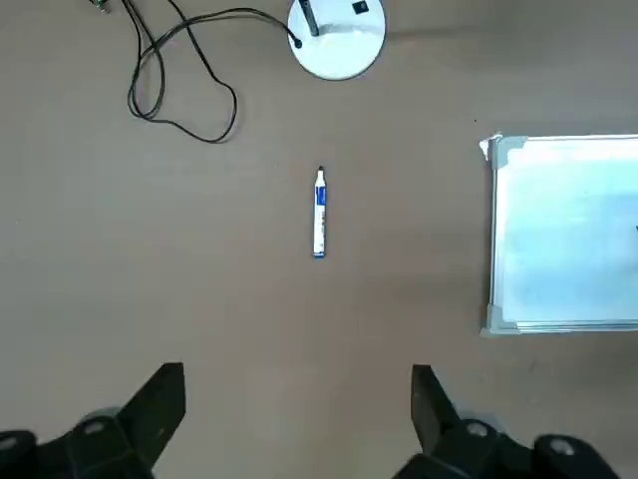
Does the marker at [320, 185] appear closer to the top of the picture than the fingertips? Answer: Yes.
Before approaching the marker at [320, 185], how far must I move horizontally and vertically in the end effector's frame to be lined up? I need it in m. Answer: 0.001 m right, then 0.086 m up.
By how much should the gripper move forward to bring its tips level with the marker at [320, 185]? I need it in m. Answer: 0.437 m forward.
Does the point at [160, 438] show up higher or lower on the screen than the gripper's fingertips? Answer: Lower.
